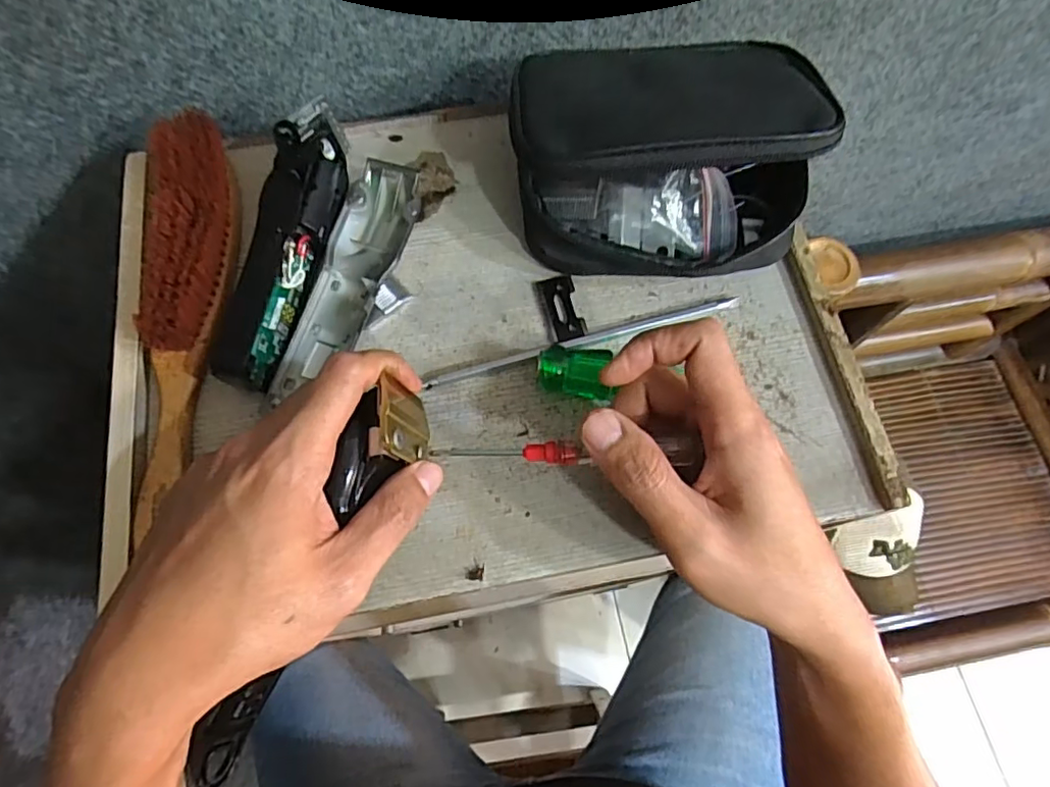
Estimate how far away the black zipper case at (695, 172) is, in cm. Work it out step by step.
Endpoints: (510, 130), (845, 130)
True size ~ 18.2 cm
Size in pixels = 845 - 510 = 335 px
Focal length ~ 600 px
Distance = focal length * true size / size in pixels = 600 * 18.2 / 335 = 32.6 cm
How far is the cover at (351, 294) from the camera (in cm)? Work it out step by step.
Endpoints: (378, 159), (276, 402)
True size ~ 14.9 cm
Size in pixels = sqrt((378 - 276)**2 + (402 - 159)**2) = 264 px
Distance = focal length * true size / size in pixels = 600 * 14.9 / 264 = 33.9 cm
